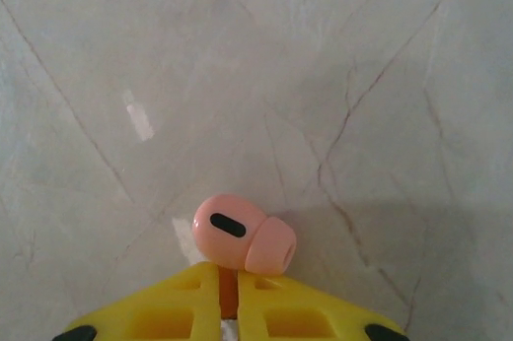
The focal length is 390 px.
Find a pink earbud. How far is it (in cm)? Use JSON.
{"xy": [235, 236], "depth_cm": 8.5}
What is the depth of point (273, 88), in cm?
9.0
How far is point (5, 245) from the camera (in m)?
0.119
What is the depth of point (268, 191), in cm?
9.2
